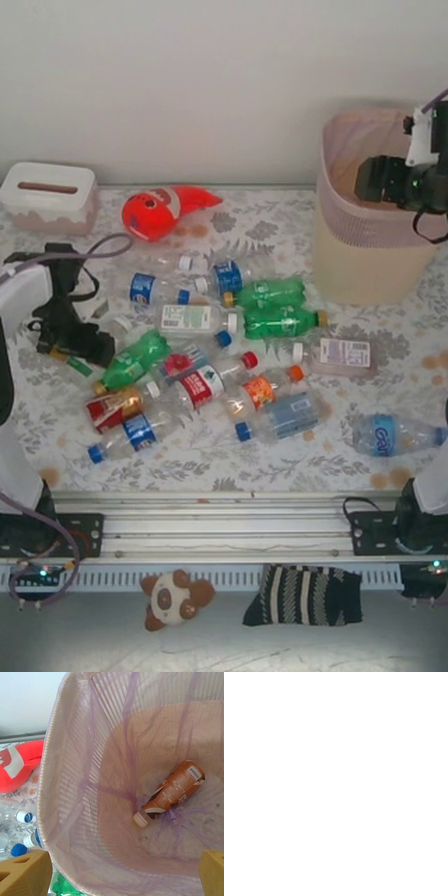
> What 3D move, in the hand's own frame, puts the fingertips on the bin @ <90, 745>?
40 mm left, 18 mm up and 154 mm forward
